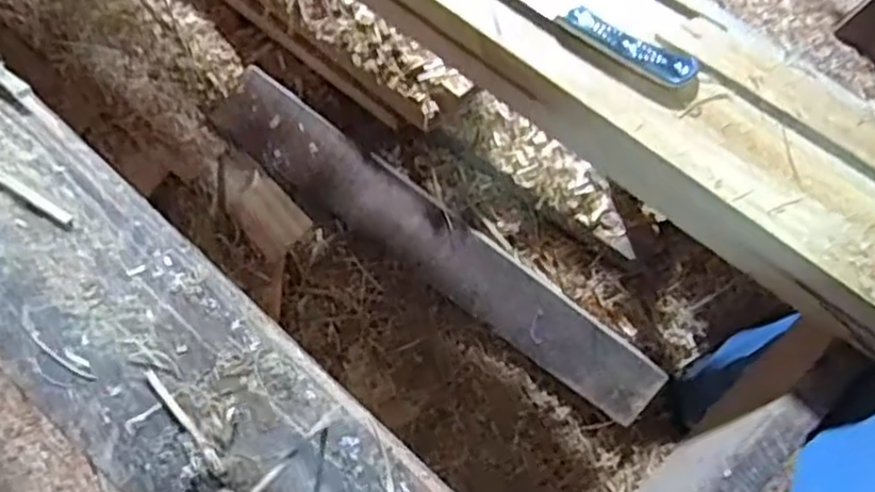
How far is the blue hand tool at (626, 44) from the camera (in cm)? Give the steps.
Edge pixels: (558, 15), (693, 80)
Real size across the line of sight ≈ 9.9 cm
Size in the image = √((693 - 558)² + (80 - 15)²) = 150 px
Focal length ≈ 760 px
Distance = focal length · real size / size in the image = 760 · 9.9 / 150 = 50.2 cm
